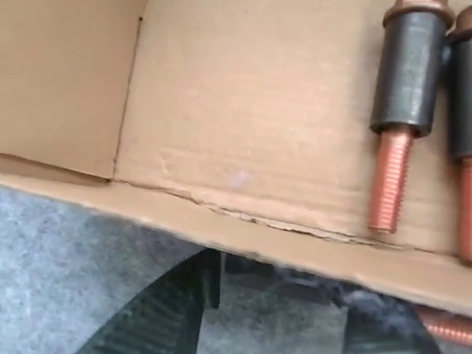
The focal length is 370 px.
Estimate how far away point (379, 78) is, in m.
0.128
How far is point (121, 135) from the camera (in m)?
0.158
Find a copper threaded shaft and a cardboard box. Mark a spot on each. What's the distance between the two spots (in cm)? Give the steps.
Copper threaded shaft: at (395, 139), depth ≈ 12.3 cm
Cardboard box: at (236, 143), depth ≈ 14.7 cm
Offset in the image plane ≈ 5.5 cm
Depth offset = 14.7 − 12.3 = 2.4 cm
Distance = √(offset in the image plane² + depth offset²) = √(5.5² + 2.4²) = 6.0 cm
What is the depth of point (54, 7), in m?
0.116
